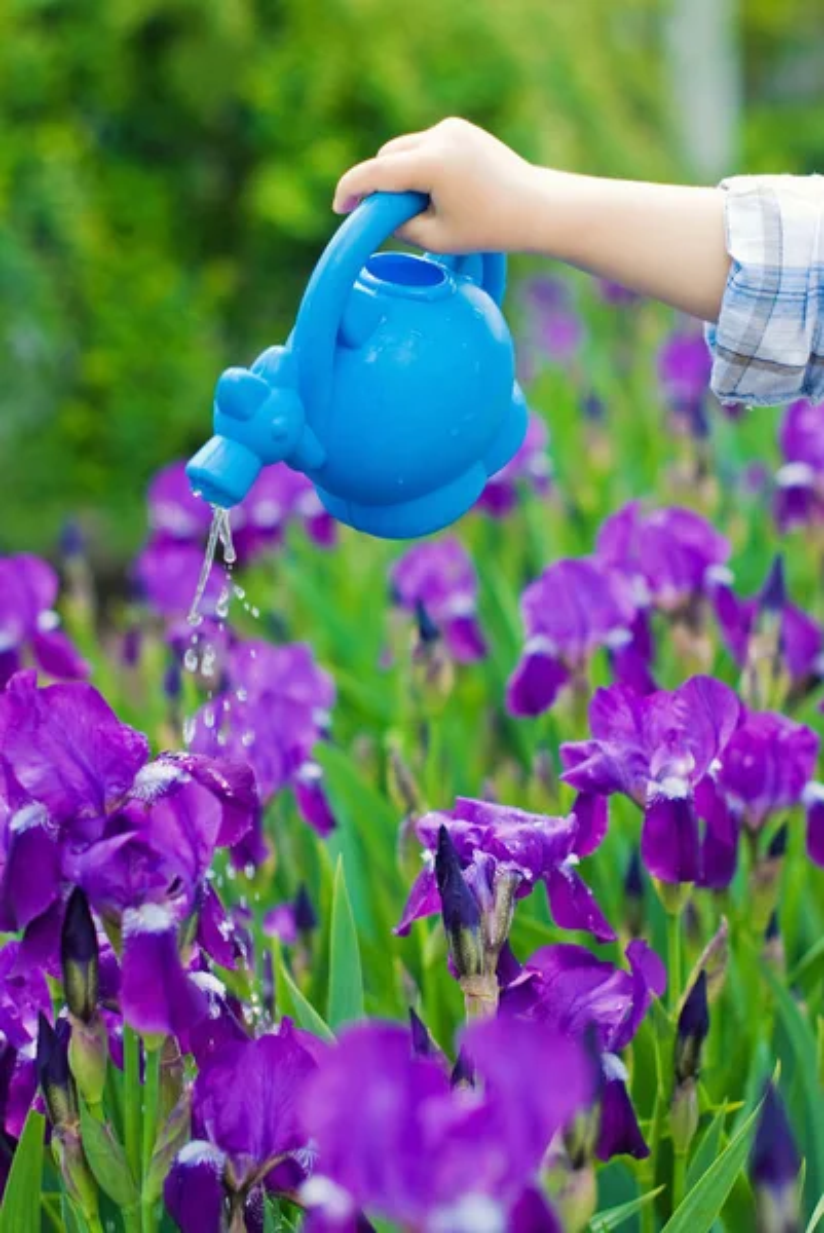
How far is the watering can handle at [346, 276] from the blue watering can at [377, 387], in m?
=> 0.08
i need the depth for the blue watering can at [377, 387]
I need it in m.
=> 1.39
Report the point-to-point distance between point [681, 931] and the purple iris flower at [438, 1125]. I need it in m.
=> 0.62
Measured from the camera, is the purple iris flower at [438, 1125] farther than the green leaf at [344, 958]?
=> No
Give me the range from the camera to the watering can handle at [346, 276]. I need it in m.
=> 1.33
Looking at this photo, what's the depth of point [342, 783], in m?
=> 1.85
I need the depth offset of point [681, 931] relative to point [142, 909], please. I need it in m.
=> 0.38
